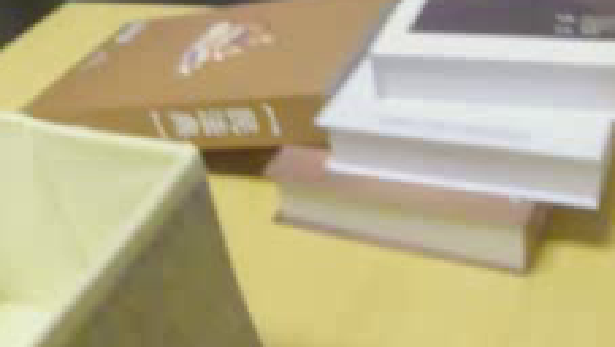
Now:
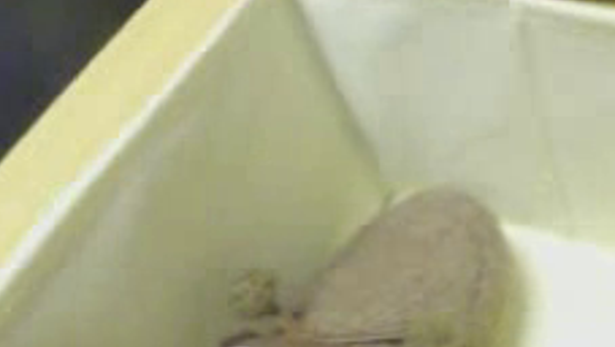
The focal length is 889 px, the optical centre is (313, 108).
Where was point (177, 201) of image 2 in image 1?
out of view
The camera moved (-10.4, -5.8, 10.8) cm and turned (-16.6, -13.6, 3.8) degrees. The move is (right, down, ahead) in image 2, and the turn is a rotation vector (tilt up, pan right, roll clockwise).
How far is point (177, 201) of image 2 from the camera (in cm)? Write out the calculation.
Match in image 1: out of view, so can't triangulate
Estimated depth ≈ 29.8 cm
